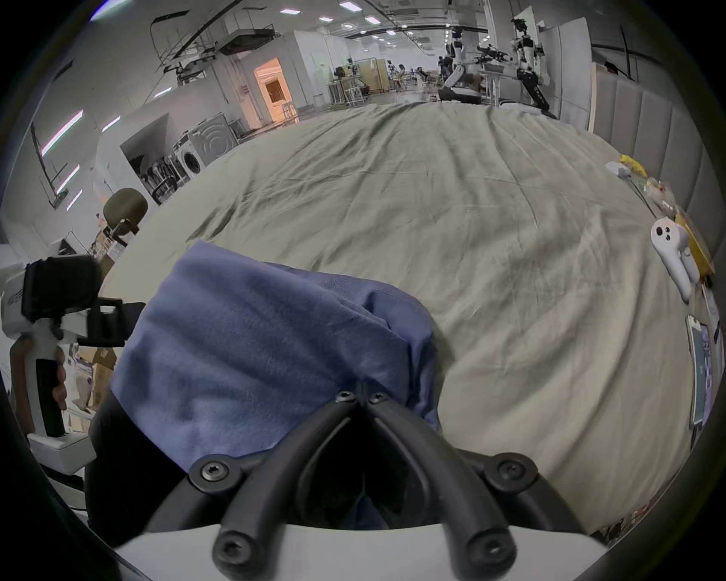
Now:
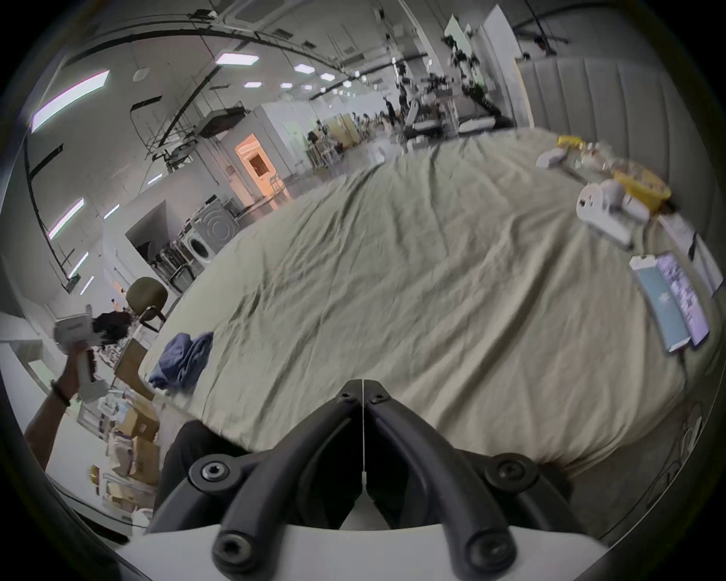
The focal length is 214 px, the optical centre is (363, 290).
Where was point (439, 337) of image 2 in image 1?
[539, 347]
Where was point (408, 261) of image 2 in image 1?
[479, 206]
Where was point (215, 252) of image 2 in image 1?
[206, 165]
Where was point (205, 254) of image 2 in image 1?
[197, 169]
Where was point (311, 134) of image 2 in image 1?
[339, 69]
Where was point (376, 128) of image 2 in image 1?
[408, 82]
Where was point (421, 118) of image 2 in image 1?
[460, 85]
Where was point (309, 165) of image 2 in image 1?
[329, 99]
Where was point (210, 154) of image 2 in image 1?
[226, 72]
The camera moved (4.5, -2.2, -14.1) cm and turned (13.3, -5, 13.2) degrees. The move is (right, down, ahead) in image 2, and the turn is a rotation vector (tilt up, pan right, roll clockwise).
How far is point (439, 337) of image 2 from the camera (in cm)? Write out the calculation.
Same point in image 1: (539, 347)
Lens distortion: too large to triangulate
Depth ≈ 22.8 cm
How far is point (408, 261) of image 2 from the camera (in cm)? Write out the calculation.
Same point in image 1: (479, 206)
Lens distortion: too large to triangulate
Depth ≈ 33.7 cm
